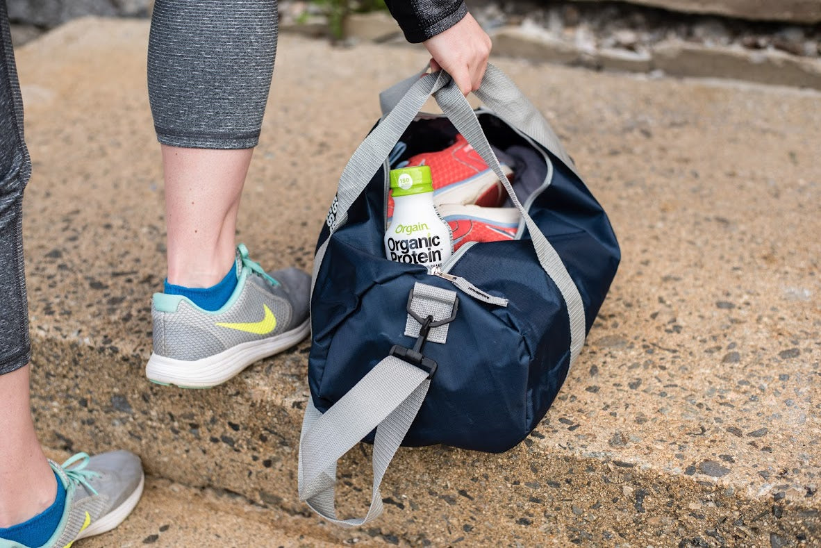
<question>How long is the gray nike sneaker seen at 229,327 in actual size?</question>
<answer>0.26 metres.</answer>
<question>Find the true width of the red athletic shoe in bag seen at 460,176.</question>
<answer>0.10 metres.</answer>
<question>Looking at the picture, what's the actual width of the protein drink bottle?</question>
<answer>0.07 metres.</answer>
